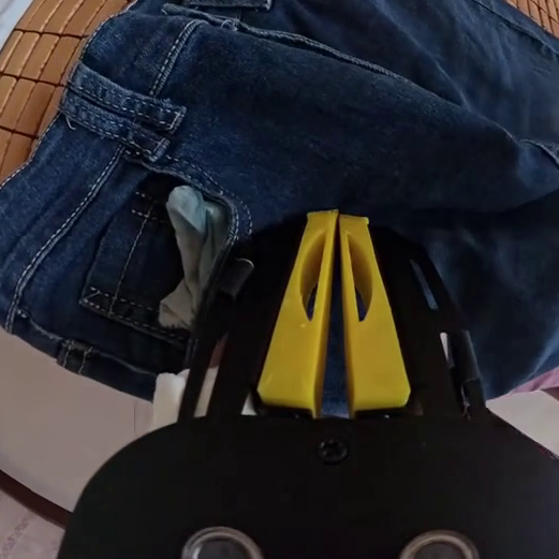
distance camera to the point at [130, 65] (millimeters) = 110
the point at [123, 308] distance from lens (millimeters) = 144
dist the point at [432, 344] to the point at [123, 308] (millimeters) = 136
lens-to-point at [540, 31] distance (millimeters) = 183
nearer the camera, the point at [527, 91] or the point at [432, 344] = point at [432, 344]
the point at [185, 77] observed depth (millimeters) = 119
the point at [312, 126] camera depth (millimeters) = 129
